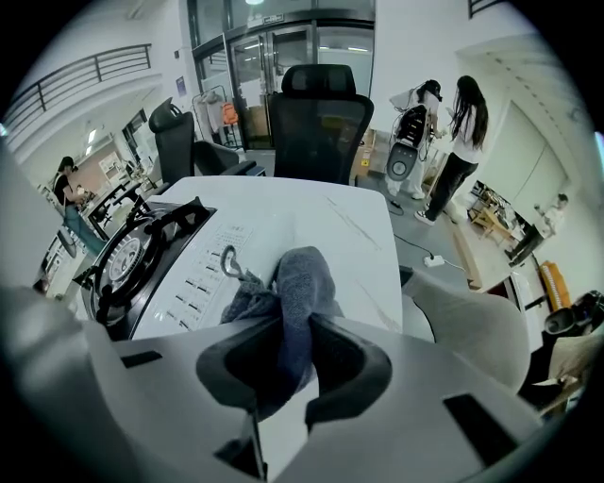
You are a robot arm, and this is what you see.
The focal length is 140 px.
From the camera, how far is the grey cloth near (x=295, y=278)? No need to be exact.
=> Approximately 4 inches
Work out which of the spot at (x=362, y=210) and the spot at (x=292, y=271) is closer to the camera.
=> The spot at (x=292, y=271)
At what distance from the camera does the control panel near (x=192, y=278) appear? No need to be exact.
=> Approximately 4 inches
